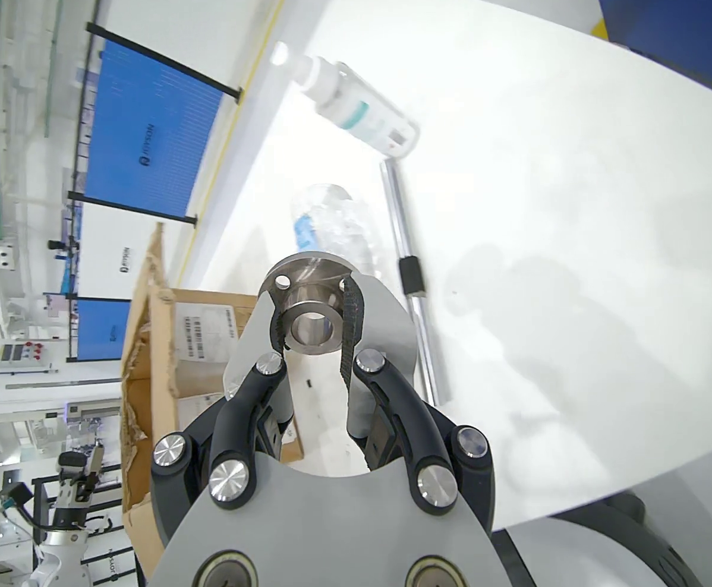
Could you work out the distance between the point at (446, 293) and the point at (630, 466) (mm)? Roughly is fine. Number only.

151

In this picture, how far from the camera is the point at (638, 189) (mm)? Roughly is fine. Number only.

153

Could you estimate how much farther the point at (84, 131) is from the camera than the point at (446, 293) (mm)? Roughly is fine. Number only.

1962

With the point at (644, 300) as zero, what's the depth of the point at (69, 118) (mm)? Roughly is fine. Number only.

1990

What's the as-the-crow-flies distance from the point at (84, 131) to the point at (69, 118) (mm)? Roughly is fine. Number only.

155

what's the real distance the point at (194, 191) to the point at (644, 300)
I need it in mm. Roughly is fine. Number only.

3542

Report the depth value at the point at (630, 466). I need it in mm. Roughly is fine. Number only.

146

